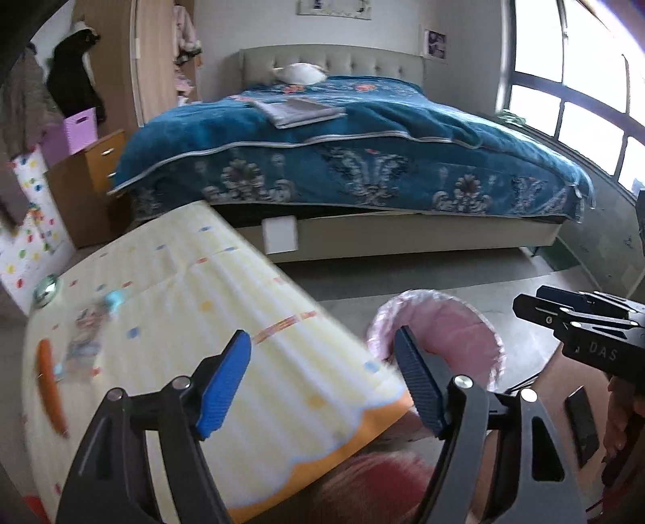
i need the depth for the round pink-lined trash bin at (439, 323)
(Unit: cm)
49.8 cm

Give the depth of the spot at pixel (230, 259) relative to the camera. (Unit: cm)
31.7 cm

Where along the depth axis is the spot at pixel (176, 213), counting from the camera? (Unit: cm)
41.8 cm

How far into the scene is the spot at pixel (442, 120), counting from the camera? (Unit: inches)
19.3 in

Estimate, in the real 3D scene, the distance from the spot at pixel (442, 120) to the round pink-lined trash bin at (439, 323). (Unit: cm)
49.8 cm

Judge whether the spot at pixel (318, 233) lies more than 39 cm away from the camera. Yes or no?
yes

